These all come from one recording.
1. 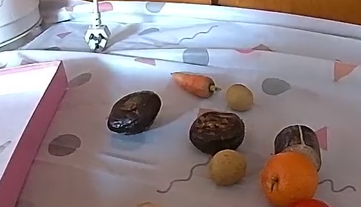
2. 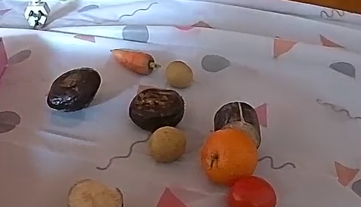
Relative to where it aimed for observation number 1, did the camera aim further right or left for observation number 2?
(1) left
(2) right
(2) right
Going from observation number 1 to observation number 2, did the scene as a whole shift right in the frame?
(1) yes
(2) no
(2) no
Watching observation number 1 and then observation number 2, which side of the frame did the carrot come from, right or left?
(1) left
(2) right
(2) right
